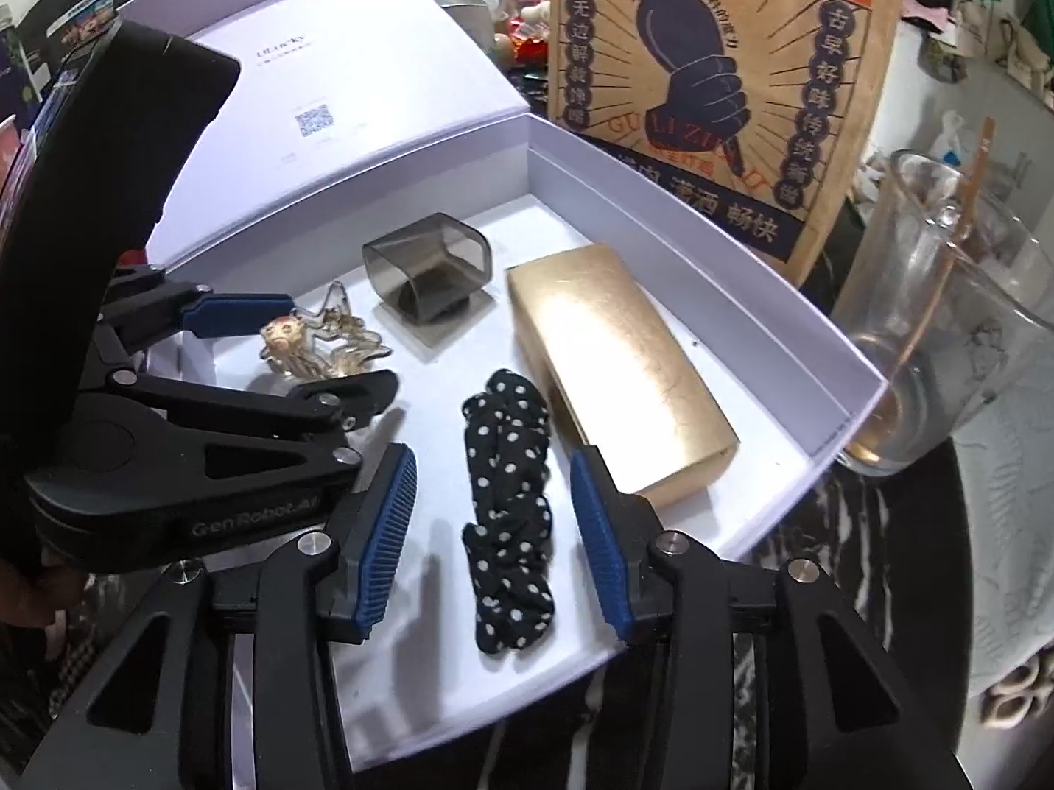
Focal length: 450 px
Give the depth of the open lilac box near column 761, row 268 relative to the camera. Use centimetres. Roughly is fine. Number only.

14

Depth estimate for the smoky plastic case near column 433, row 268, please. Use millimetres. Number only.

189

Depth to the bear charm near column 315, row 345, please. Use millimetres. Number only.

180

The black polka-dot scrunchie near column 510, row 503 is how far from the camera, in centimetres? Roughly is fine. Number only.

13

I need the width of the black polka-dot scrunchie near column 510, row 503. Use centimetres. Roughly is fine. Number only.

2

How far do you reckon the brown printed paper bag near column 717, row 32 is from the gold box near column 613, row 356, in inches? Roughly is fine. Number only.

6

